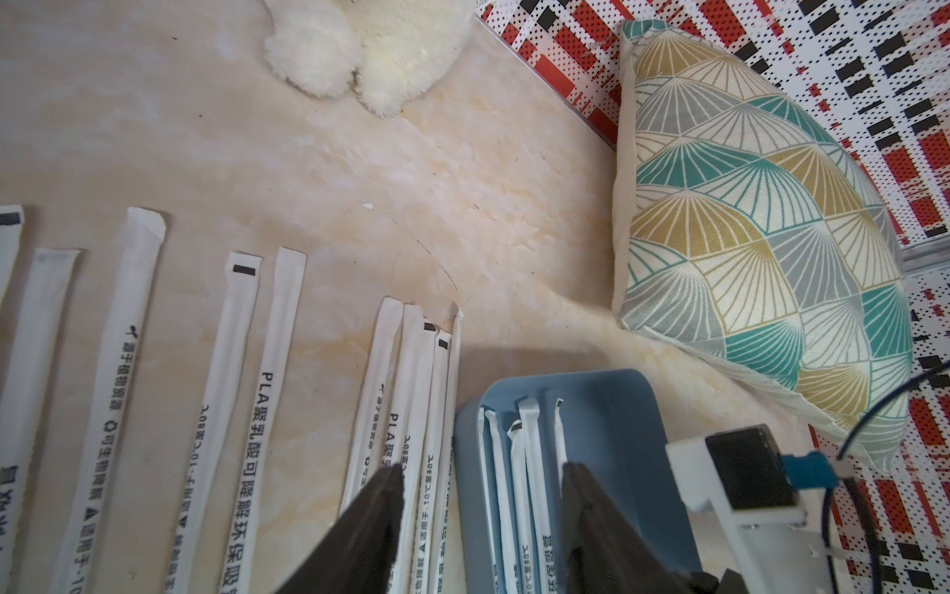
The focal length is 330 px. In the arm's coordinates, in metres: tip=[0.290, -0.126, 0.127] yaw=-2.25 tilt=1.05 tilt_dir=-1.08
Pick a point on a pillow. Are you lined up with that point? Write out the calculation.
Pillow: pixel (760, 275)
Spot straight below the gripper: (361, 476)
Offset right in the image ≈ 0.251 m
Offset up in the image ≈ 0.131 m
Image right, in the arm's axes = (cos(yaw), sin(yaw)) = (cos(-2.25), sin(-2.25)) = (-0.628, -0.778)
Image up, in the arm's axes = (-sin(yaw), cos(yaw)) = (0.778, -0.628)
Move = offset right × image right + offset up × image up = 0.251 × (-0.628, -0.778) + 0.131 × (0.778, -0.628) = (-0.056, -0.278) m
New position = tip + move = (0.290, -0.126) + (-0.056, -0.278) = (0.234, -0.404) m
Length of the move = √((-0.056)² + (-0.278)²) = 0.284 m
Lined up (within 0.02 m)? 0.284 ≥ 0.02, so no
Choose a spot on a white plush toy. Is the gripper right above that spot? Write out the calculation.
White plush toy: pixel (394, 40)
Spot straight below the gripper: (361, 476)
Offset right in the image ≈ -0.032 m, ignoring height (the point only appears right of the landing spot because of the viewpoint)
Offset up in the image ≈ 0.266 m
Image right, in the arm's axes = (cos(yaw), sin(yaw)) = (cos(-2.25), sin(-2.25)) = (-0.628, -0.778)
Image up, in the arm's axes = (-sin(yaw), cos(yaw)) = (0.778, -0.628)
Move = offset right × image right + offset up × image up = -0.032 × (-0.628, -0.778) + 0.266 × (0.778, -0.628) = (0.227, -0.142) m
New position = tip + move = (0.290, -0.126) + (0.227, -0.142) = (0.517, -0.268) m
Length of the move = √(0.227² + (-0.142)²) = 0.268 m
Lined up (within 0.02 m)? 0.268 ≥ 0.02, so no
